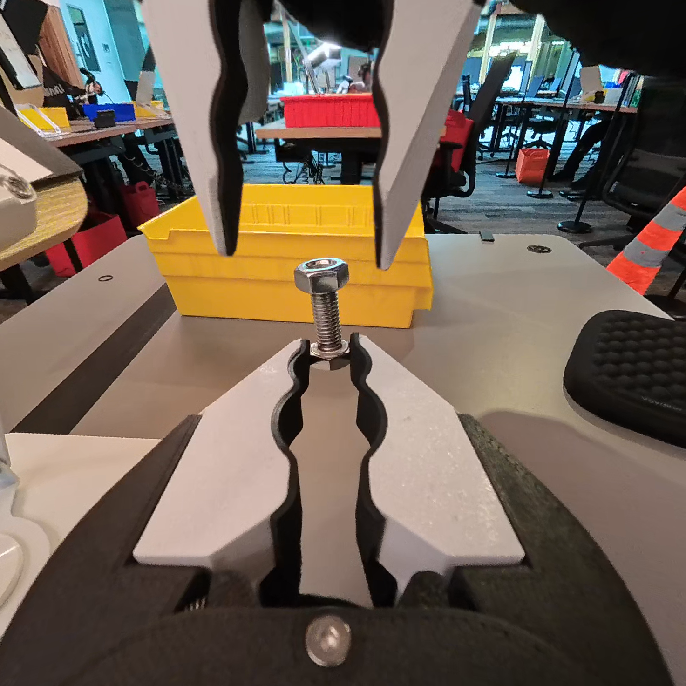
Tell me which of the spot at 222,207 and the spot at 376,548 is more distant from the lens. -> the spot at 222,207
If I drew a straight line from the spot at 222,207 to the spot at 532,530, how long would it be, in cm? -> approximately 11.7 centimetres
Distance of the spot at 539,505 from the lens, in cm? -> approximately 7.0 centimetres
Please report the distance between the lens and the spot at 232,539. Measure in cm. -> approximately 6.1 centimetres
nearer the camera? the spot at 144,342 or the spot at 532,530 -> the spot at 532,530
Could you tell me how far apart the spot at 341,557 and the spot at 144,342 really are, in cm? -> approximately 30.6 centimetres
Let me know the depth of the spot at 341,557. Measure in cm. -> approximately 20.1 centimetres
